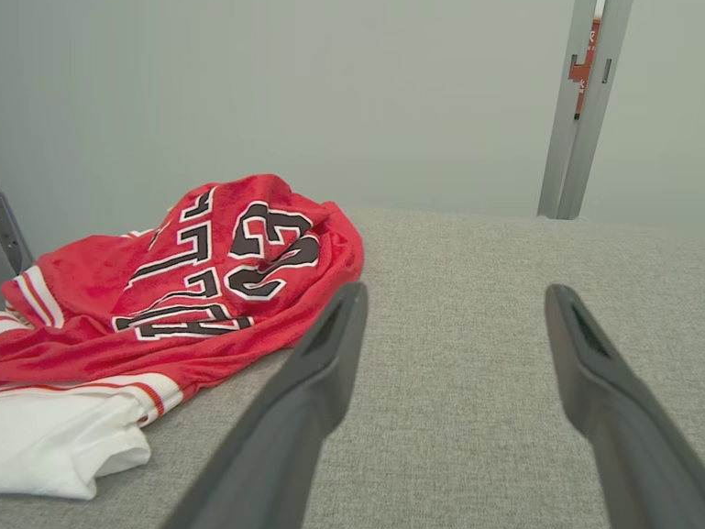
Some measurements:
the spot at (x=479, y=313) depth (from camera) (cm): 29.6
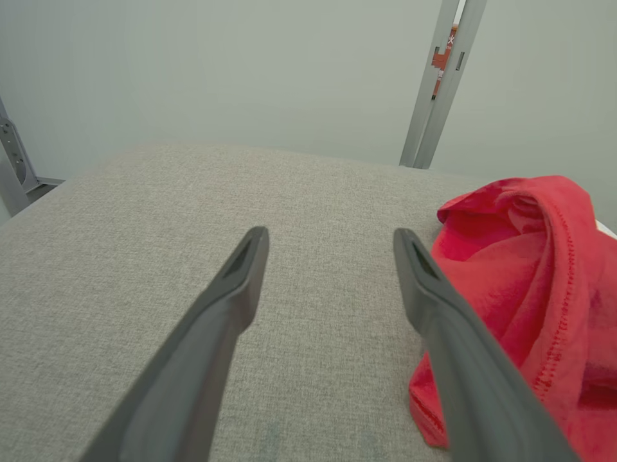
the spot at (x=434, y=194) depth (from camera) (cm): 36.1
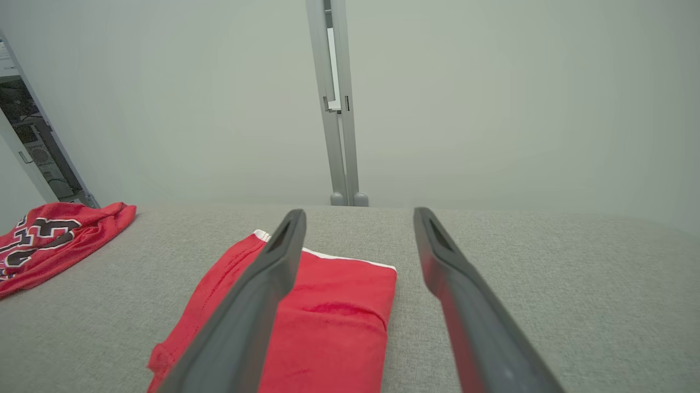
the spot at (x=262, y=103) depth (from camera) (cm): 68.9
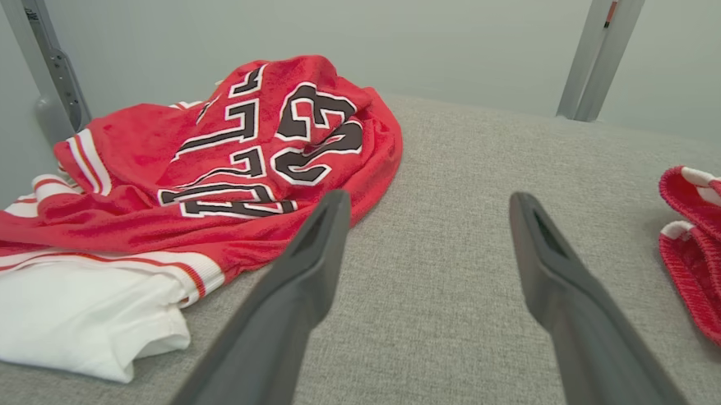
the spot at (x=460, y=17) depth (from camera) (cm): 62.0
